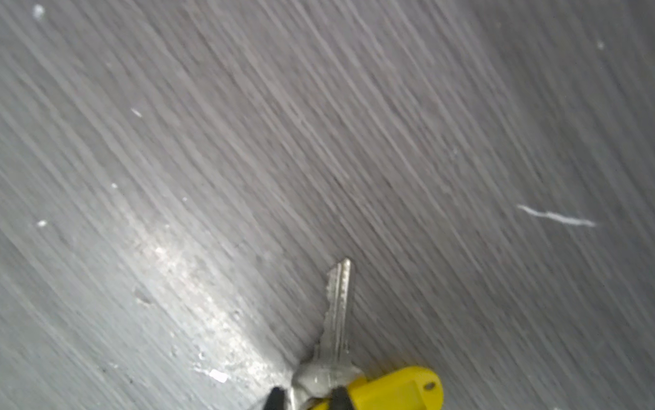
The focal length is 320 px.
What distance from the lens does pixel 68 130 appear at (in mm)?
94

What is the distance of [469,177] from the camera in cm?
9.7

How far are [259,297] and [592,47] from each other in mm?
116

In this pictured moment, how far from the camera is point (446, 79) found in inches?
3.68

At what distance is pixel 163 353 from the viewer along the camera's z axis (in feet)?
0.34

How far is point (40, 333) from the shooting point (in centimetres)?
10.3

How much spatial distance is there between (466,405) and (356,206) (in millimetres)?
74

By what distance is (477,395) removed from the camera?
0.11m

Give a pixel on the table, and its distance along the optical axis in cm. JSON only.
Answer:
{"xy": [468, 126], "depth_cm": 9.5}

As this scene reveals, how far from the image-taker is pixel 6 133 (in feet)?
0.31

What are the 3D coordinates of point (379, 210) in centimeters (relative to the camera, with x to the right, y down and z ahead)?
(1.5, 0.2, 9.8)

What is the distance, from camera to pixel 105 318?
102 millimetres

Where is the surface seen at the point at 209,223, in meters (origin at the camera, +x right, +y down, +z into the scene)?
(-0.037, 0.006, 0.098)

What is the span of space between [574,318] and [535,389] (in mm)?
25

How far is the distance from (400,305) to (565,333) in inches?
2.08
